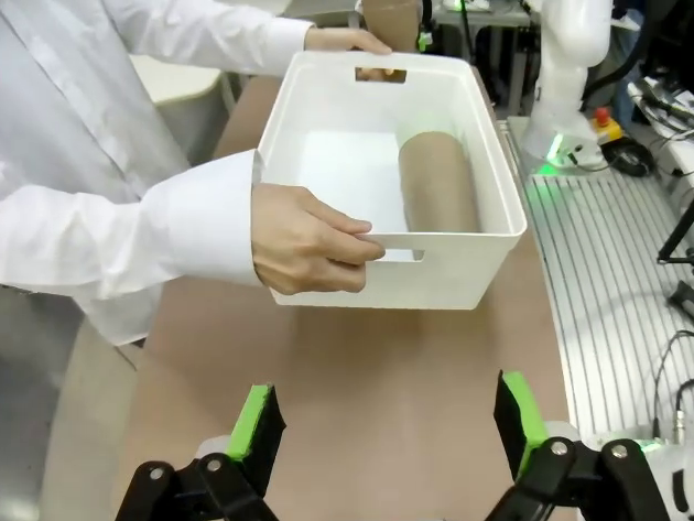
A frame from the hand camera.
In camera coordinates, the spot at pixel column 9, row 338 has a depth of 165.7 centimetres.
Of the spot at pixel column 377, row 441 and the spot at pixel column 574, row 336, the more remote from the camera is the spot at pixel column 574, row 336.
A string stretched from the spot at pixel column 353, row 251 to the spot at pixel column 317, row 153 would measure 30.9 centimetres.
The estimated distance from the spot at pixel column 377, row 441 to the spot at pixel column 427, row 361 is 12.1 centimetres.
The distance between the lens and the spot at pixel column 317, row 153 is 56.0 centimetres.
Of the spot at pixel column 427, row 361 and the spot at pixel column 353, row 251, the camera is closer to the spot at pixel column 353, row 251.
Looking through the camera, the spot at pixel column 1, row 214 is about 29.0 centimetres away.
